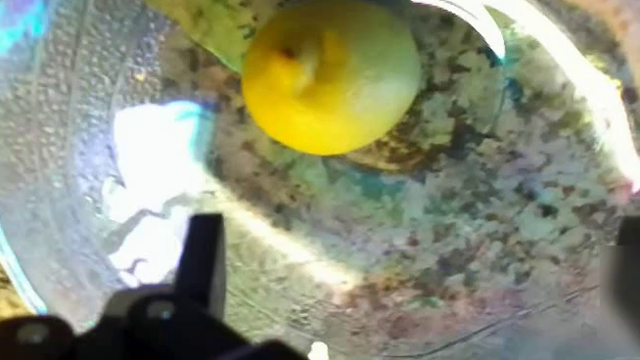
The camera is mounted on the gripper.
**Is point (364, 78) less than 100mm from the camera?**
nope

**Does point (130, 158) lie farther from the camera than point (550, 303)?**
nope

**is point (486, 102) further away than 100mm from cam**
yep

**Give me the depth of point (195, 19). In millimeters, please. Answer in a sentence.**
In camera coordinates, point (195, 19) has a depth of 303mm.

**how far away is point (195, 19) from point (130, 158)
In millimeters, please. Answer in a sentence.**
Going straight from point (130, 158) to point (195, 19) covers 65mm.

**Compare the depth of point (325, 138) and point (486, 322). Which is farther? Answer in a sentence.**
Ranking point (325, 138) and point (486, 322) by depth, the farther comes out as point (486, 322).

